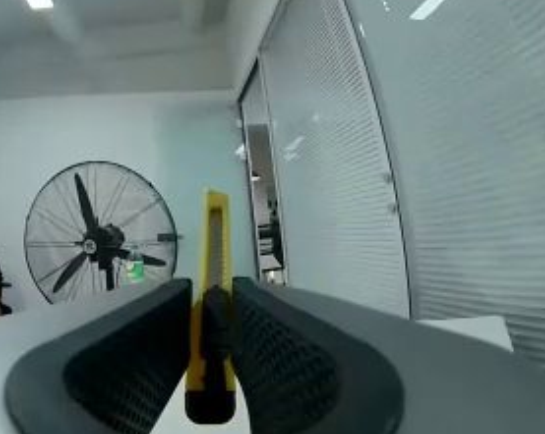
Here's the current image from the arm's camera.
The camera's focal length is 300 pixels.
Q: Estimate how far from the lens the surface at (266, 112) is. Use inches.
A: I'd say 83.2 in.
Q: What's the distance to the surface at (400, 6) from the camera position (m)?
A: The depth is 0.753 m.
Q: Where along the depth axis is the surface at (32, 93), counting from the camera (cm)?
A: Its depth is about 237.7 cm.
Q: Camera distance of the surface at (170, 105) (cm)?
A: The depth is 280.9 cm.
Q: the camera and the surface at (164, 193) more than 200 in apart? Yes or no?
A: no
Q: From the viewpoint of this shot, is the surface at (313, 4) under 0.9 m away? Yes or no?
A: no
